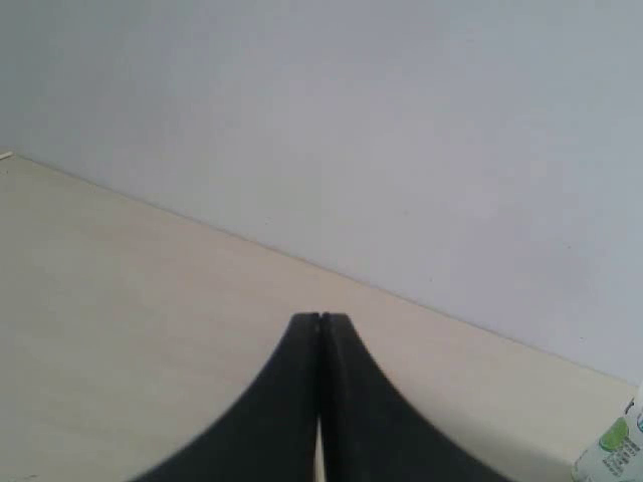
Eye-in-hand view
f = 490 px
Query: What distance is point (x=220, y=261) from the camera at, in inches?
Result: 24.0 in.
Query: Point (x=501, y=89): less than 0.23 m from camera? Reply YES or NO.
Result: NO.
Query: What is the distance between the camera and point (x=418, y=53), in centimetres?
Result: 54.9 cm.
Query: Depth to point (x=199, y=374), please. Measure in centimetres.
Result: 43.0 cm.
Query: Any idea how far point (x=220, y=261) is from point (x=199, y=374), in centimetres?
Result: 19.8 cm.
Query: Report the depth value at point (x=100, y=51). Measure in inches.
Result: 22.9 in.
